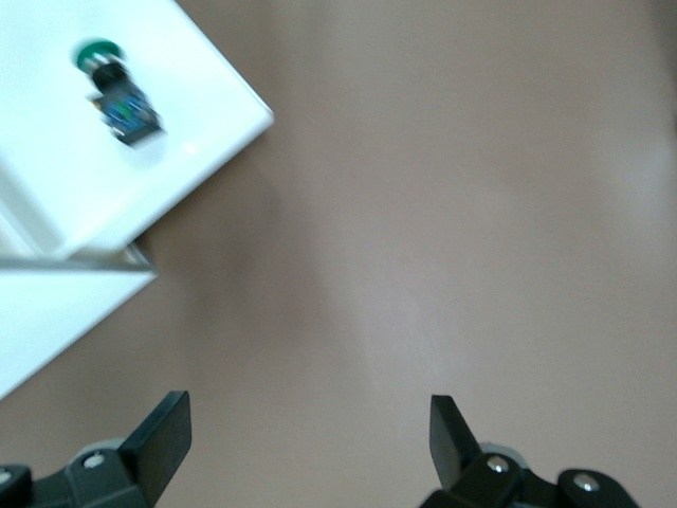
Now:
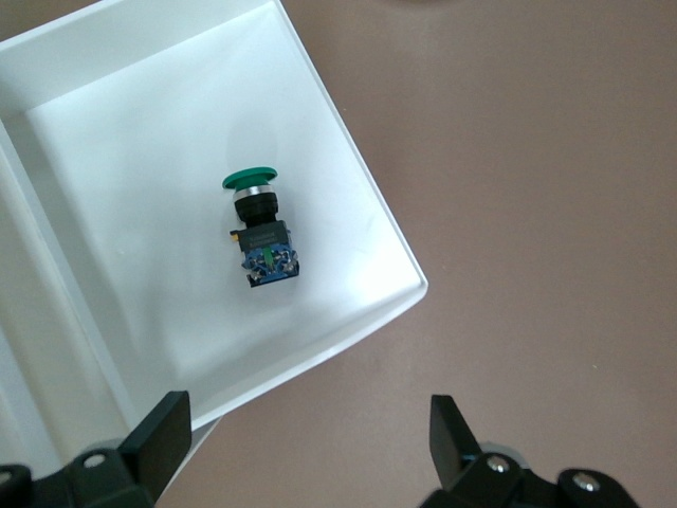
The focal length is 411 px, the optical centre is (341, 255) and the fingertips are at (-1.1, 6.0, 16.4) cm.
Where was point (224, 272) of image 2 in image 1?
[92, 132]
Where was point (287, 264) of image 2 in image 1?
[141, 112]
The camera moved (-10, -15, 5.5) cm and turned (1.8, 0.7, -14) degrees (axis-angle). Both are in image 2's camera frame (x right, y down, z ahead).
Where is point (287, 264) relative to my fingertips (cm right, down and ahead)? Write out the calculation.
Same point in image 1: (141, 112)
Lens distortion: small
With the camera's turn undone = (141, 112) rotated by (-1.8, -0.7, 14) degrees = (176, 81)
Disparity in y = 81 - 264 = -183 px
Pixels from centre = 81 - 255 = -174 px
Depth = (focal length × move down - pixels from centre × move ahead) / disparity = (411 × (-15) - (-174) × 5.5) / (-183) = (-6165 - (-957)) / (-183) = -5208 / (-183) = 28.5 cm
Right of the camera = (x - centre x) × depth / focal length = (287 - 341) × 28.5 / 411 = -3.7 cm
Down from the camera = (y - centre y) × depth / focal length = (264 - 255) × 28.5 / 411 = 0.6 cm
Offset = (right, down, depth) - fingertips = (-3.7, 0.6, 28.5) - (-1.1, 6.0, 16.4) = (-2.6, -5.4, 12.1) cm
Between the fingers? no
